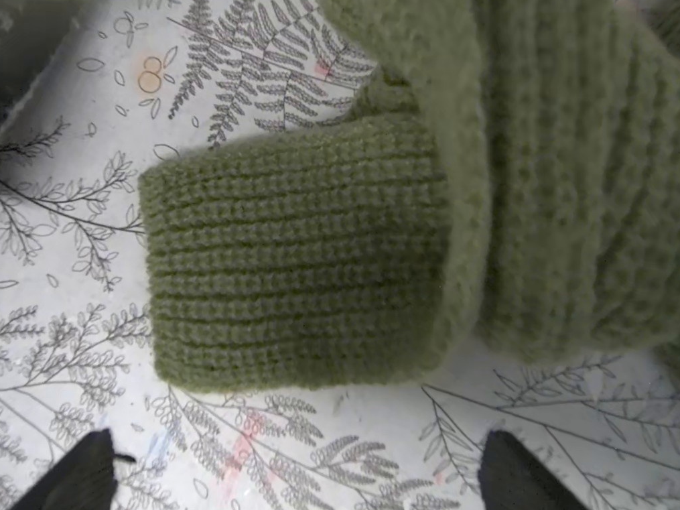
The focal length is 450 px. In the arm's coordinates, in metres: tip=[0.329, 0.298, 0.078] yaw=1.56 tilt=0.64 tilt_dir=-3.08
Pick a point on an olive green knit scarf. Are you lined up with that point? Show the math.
Olive green knit scarf: at (287, 270)
Spot straight below the gripper: (309, 389)
Offset right in the image ≈ -0.006 m
Offset up in the image ≈ 0.038 m
Image right, in the arm's axes = (cos(yaw), sin(yaw)) = (cos(1.56), sin(1.56)) = (0.011, 1.000)
Image up, in the arm's axes = (-sin(yaw), cos(yaw)) = (-1.000, 0.011)
Move = offset right × image right + offset up × image up = -0.006 × (0.011, 1.000) + 0.038 × (-1.000, 0.011) = (-0.038, -0.006) m
Goal = tip + move = (0.329, 0.298) + (-0.038, -0.006) = (0.291, 0.292) m
Distance to move = √((-0.038)² + (-0.006)²) = 0.038 m
Lined up (within 0.02 m)? 0.038 ≥ 0.02, so no
